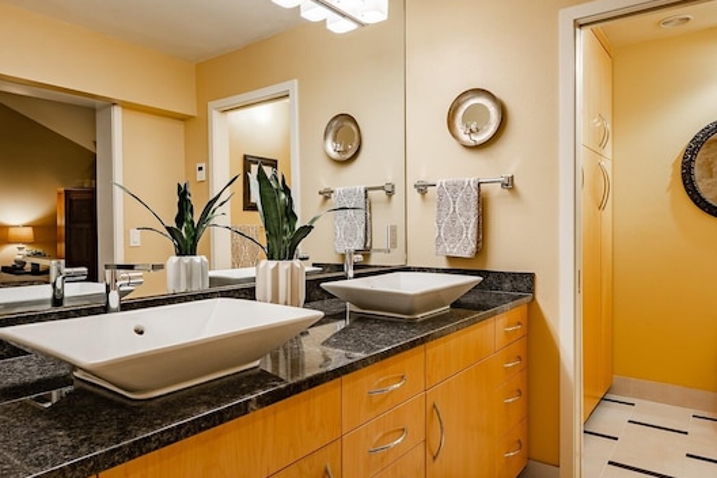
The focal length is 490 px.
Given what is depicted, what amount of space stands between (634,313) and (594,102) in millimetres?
1421

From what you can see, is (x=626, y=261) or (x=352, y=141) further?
(x=626, y=261)

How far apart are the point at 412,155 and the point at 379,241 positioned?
466mm

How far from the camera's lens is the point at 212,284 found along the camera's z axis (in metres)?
1.63

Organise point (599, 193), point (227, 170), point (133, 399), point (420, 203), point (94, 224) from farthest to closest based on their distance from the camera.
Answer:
point (599, 193) > point (420, 203) > point (227, 170) > point (94, 224) > point (133, 399)

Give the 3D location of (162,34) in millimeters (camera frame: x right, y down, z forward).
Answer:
(-604, -628, 1490)

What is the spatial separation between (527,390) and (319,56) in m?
1.72

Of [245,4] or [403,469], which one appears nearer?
[403,469]

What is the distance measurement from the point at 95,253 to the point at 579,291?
1.84m

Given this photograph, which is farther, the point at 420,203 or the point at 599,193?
the point at 599,193

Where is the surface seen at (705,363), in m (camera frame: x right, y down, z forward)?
(2.09, 0.75, 3.09)

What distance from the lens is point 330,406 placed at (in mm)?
1063

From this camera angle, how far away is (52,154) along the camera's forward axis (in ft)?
3.62

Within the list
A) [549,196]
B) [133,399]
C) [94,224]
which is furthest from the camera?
[549,196]

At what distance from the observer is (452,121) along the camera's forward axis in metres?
2.36

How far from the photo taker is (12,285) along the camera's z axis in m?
1.11

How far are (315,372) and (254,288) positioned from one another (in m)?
0.78

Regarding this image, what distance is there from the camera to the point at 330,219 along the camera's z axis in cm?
222

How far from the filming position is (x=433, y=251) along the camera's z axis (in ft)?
8.11

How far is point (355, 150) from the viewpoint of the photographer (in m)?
2.36

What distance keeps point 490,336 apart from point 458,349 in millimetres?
287

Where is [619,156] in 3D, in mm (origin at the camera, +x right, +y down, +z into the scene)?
(1720, -543, 3333)

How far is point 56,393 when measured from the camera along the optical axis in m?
0.90
